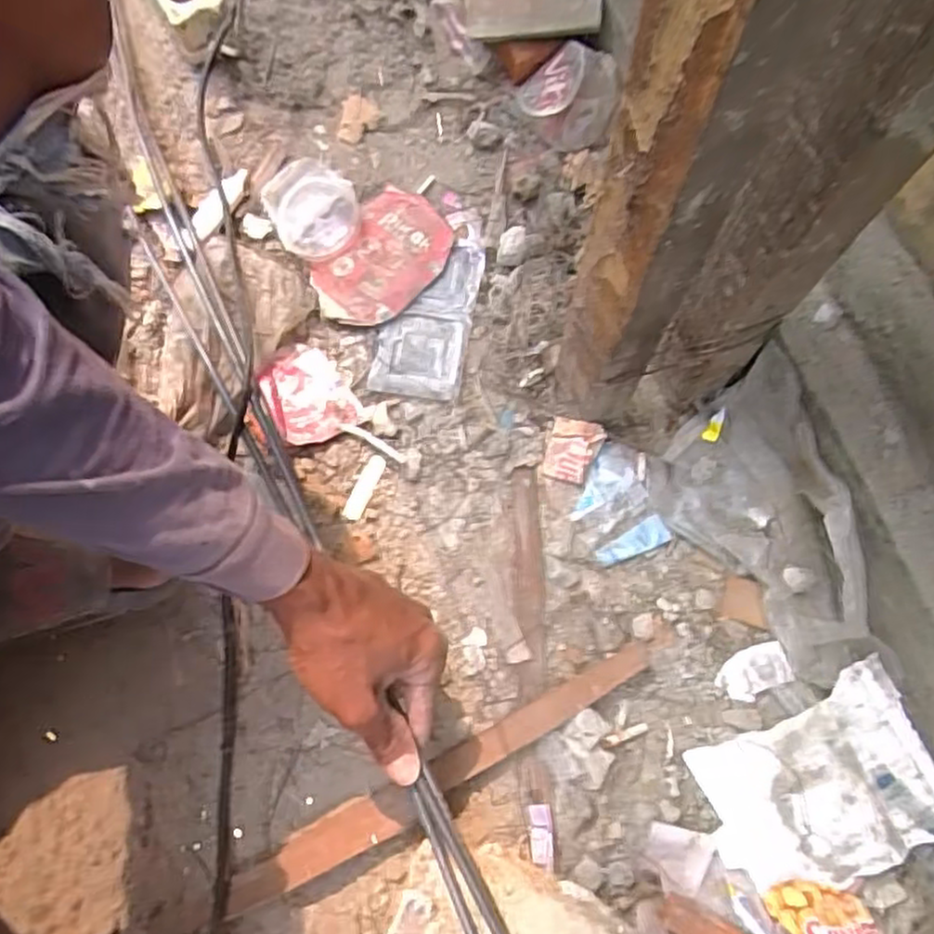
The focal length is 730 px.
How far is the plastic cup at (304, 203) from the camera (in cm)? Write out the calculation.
Opposite edges: (291, 161), (336, 254)
Real span ≈ 9.4 cm
Span in the image = √((336 − 291)² + (254 − 161)²) = 103 px
Depth = focal length × real span / span in the image = 730 × 9.4 / 103 = 66.6 cm
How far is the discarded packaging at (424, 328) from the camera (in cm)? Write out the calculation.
Opposite edges: (463, 241), (428, 400)
Real span ≈ 14.7 cm
Span in the image = √((463 − 428)² + (400 − 241)²) = 163 px
Depth = focal length × real span / span in the image = 730 × 14.7 / 163 = 65.8 cm
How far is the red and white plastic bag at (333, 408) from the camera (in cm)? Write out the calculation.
Opposite edges: (286, 348), (403, 464)
Real span ≈ 14.0 cm
Span in the image = √((403 − 286)² + (464 − 348)²) = 165 px
Depth = focal length × real span / span in the image = 730 × 14.0 / 165 = 61.9 cm
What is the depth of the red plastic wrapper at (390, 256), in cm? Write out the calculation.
Opposite edges: (431, 205), (328, 319)
Real span ≈ 14.0 cm
Span in the image = √((431 − 328)² + (319 − 205)²) = 154 px
Depth = focal length × real span / span in the image = 730 × 14.0 / 154 = 66.4 cm
